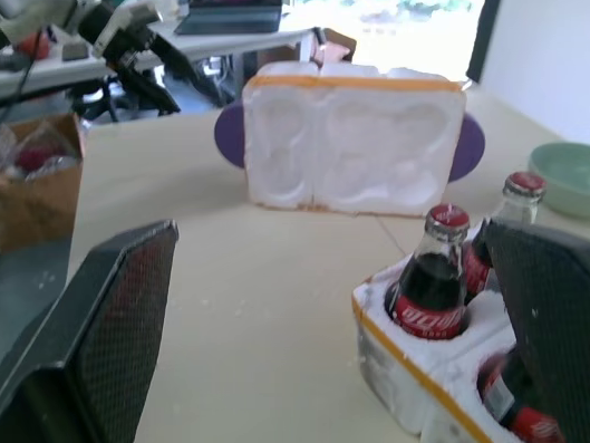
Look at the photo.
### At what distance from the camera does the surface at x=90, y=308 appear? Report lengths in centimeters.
Maybe 6.0 centimeters.

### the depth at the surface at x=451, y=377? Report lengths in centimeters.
It's about 29.8 centimeters away.

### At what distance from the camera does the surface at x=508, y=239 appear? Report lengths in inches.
The surface at x=508, y=239 sits about 3.7 inches away.

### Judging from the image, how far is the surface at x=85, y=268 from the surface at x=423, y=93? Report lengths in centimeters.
Approximately 48.0 centimeters.

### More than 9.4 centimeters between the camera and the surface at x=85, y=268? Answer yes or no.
no

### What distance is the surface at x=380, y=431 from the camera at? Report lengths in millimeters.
Roughly 366 millimeters.

